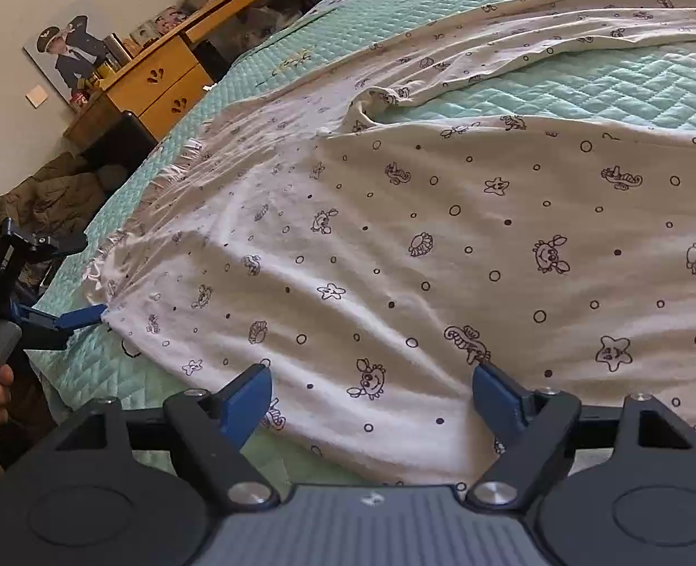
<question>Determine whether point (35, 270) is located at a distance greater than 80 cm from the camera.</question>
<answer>Yes.</answer>
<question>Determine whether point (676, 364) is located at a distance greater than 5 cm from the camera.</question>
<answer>Yes.</answer>
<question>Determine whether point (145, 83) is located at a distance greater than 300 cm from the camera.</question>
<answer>No.</answer>
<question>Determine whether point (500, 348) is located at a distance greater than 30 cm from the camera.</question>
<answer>No.</answer>
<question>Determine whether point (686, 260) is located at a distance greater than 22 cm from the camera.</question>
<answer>No.</answer>
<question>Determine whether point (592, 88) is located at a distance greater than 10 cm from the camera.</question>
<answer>Yes.</answer>
